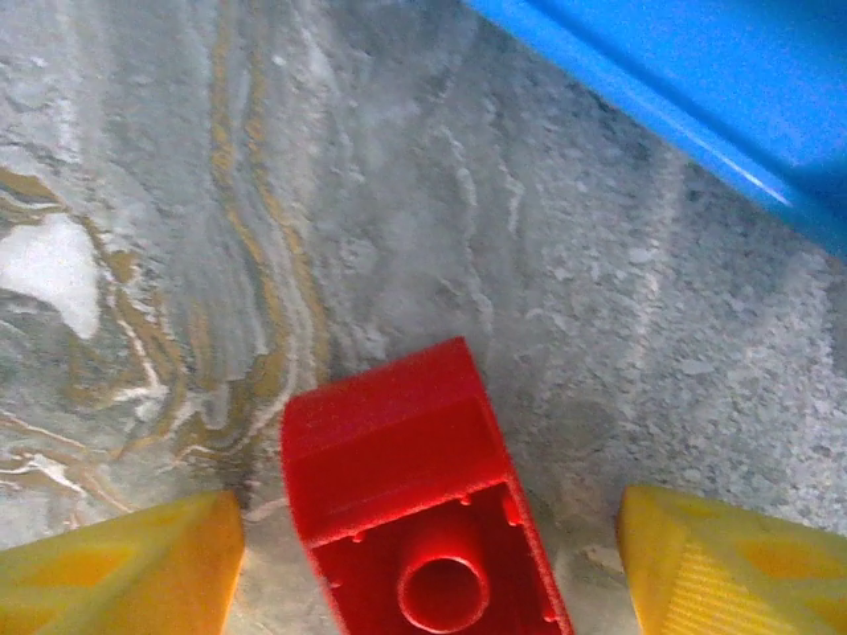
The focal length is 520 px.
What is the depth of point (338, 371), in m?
0.09
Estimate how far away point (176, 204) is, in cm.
8.8
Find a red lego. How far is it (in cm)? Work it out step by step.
Pixel: (404, 503)
Opposite edges: (311, 560), (519, 484)
Size in the image = sqrt((519 - 311)^2 + (560 - 484)^2) = 221 px
True size: about 3.2 cm
Distance = focal length * true size / size in the image = 520 * 3.2 / 221 = 7.5 cm
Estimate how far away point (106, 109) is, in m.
0.09
